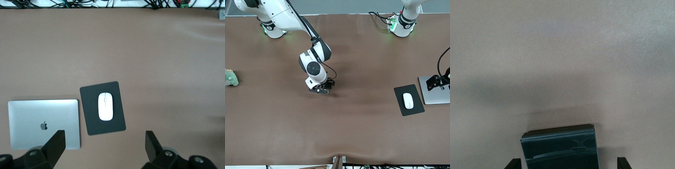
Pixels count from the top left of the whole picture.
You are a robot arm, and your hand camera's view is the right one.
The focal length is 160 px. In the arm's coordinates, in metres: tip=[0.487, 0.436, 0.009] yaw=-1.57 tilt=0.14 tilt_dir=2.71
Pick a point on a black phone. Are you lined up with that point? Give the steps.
Black phone: pixel (562, 164)
Going straight down, the gripper lands at: (569, 160)
Gap right in the image ≈ -0.005 m
Gap up in the image ≈ 0.004 m
Image right, in the arm's axes = (cos(yaw), sin(yaw)) = (cos(-1.57), sin(-1.57)) = (0.001, -1.000)
Image up, in the arm's axes = (-sin(yaw), cos(yaw)) = (1.000, 0.001)
Move = gap right × image right + gap up × image up = -0.005 × (0.001, -1.000) + 0.004 × (1.000, 0.001) = (0.004, 0.005) m
New position = tip + move = (0.487, 0.436) + (0.004, 0.005) = (0.491, 0.441) m
Length of the move = √(0.004² + 0.005²) = 0.006 m
Lined up (within 0.02 m)? 0.006 < 0.02, so yes
